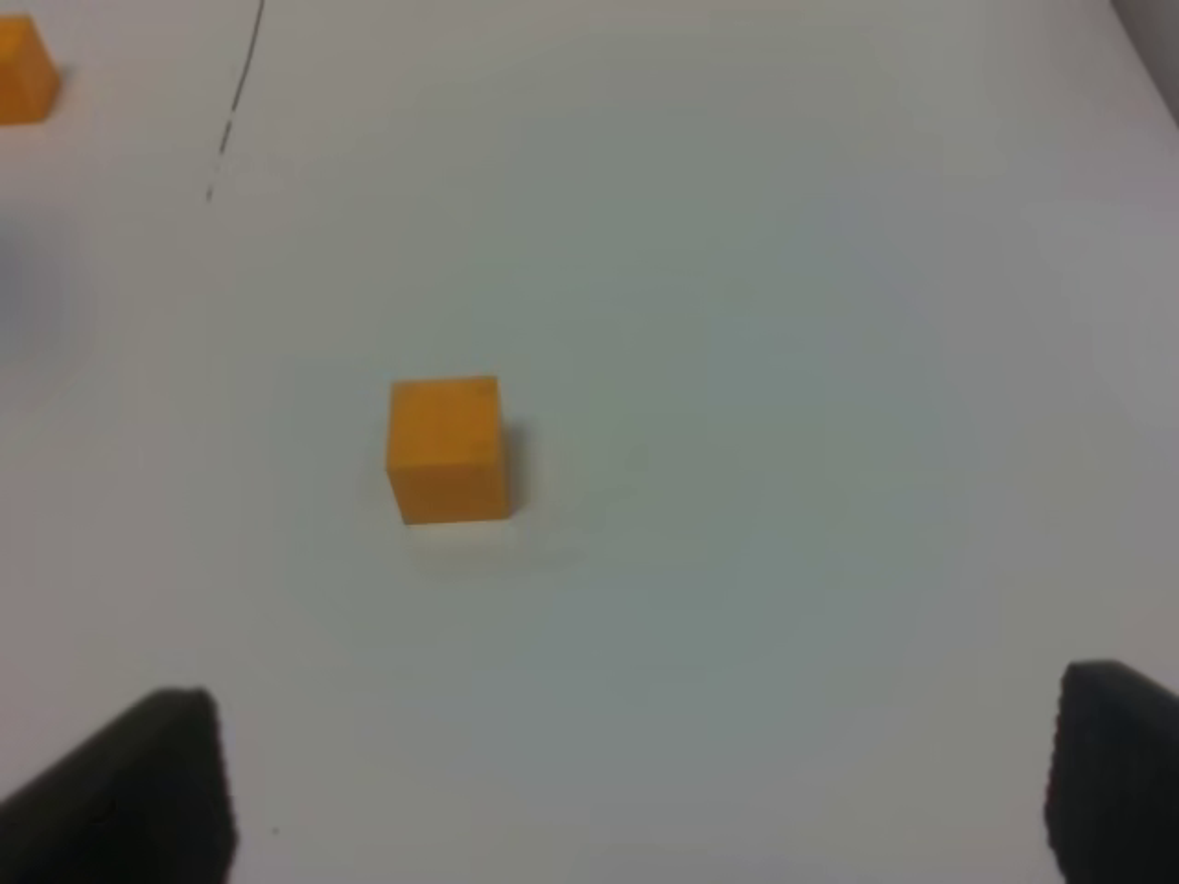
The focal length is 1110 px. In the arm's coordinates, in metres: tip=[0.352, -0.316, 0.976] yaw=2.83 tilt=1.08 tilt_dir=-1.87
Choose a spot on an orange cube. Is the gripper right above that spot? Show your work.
Orange cube: pixel (444, 455)
Spot straight below the gripper: below the image
Offset right in the image ≈ -0.056 m
Offset up in the image ≈ 0.185 m
Image right, in the arm's axes = (cos(yaw), sin(yaw)) = (cos(2.83), sin(2.83)) = (-0.952, 0.307)
Image up, in the arm's axes = (-sin(yaw), cos(yaw)) = (-0.307, -0.952)
Move = offset right × image right + offset up × image up = -0.056 × (-0.952, 0.307) + 0.185 × (-0.307, -0.952) = (-0.003, -0.193) m
Target = tip + move = (0.352, -0.316) + (-0.003, -0.193) = (0.349, -0.509) m
Length of the move = √((-0.003)² + (-0.193)²) = 0.193 m
Lined up (within 0.02 m)? 0.193 ≥ 0.02, so no
